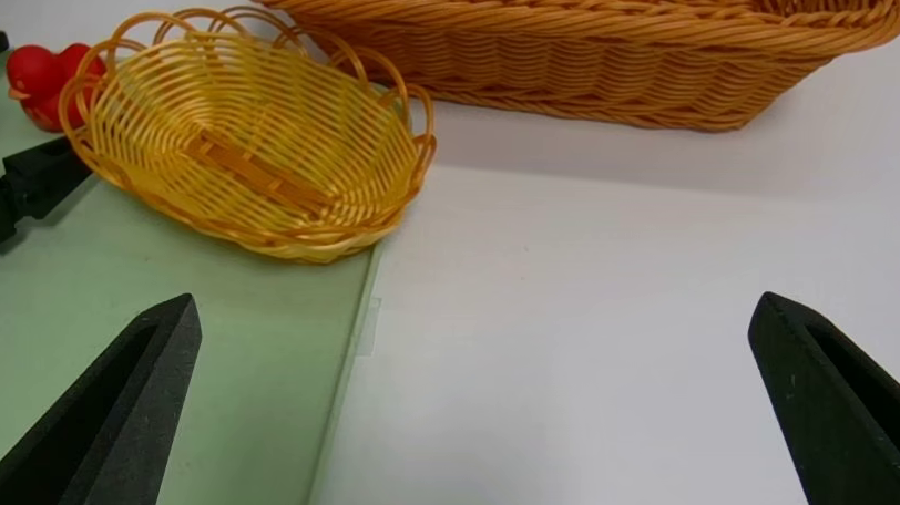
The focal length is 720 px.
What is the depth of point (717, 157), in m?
0.37
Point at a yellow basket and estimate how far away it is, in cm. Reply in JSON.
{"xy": [244, 131], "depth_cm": 37.1}
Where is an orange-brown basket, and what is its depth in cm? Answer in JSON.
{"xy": [683, 62], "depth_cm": 32.0}
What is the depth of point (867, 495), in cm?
8.3
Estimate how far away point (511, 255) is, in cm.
34.8
